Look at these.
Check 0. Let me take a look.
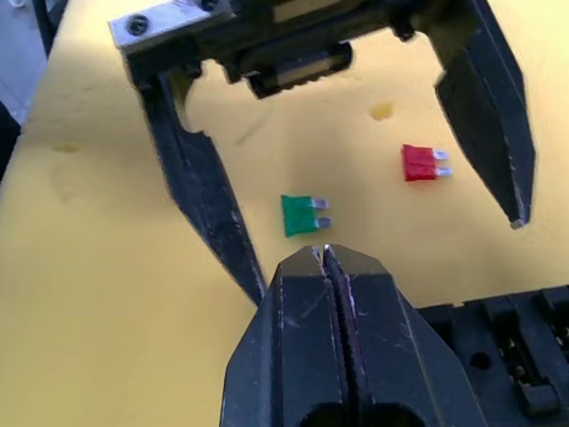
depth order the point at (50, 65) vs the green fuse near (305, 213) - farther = point at (50, 65)
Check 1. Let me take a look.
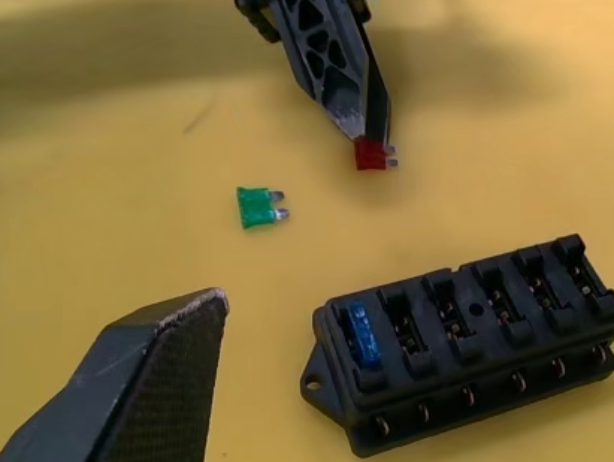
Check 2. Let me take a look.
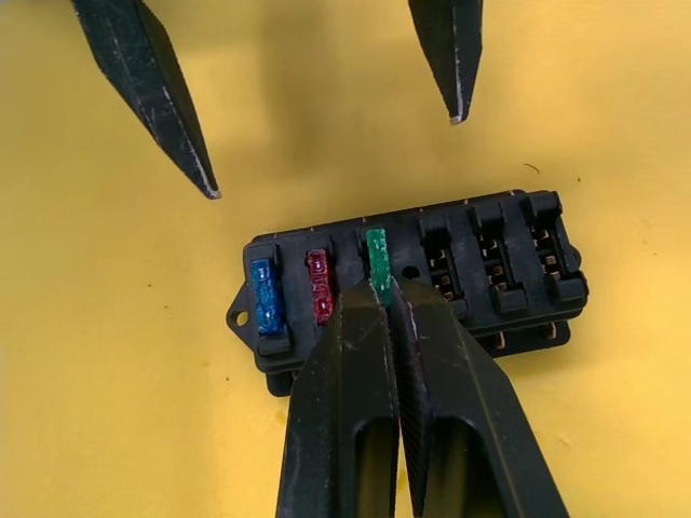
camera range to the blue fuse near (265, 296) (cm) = 12.0
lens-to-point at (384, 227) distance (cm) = 12.9
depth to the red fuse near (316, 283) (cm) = 12.2
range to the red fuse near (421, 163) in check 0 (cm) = 20.5
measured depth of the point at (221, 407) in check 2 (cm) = 13.9
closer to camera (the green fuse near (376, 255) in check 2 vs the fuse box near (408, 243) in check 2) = green fuse
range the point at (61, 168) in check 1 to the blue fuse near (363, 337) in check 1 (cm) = 16.0
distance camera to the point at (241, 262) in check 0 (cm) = 13.0
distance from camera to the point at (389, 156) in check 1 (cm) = 26.3
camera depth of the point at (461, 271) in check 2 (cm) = 12.4
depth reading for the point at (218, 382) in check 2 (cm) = 14.1
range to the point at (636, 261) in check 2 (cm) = 14.5
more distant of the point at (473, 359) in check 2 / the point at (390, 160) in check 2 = point at (390, 160) in check 2
